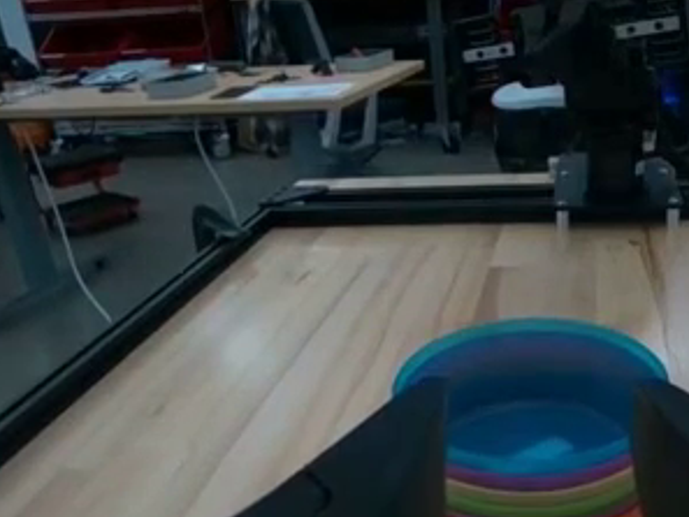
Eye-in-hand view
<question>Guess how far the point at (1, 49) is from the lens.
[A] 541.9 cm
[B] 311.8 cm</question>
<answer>B</answer>
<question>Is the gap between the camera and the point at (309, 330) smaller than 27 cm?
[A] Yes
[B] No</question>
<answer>B</answer>
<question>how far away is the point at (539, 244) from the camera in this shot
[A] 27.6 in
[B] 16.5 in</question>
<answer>A</answer>
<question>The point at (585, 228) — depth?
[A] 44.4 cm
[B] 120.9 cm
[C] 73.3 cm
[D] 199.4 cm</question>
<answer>C</answer>
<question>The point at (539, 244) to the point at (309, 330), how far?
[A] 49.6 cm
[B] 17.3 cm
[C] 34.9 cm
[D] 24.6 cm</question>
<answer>D</answer>
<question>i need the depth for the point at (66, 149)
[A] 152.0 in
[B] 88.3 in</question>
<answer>A</answer>
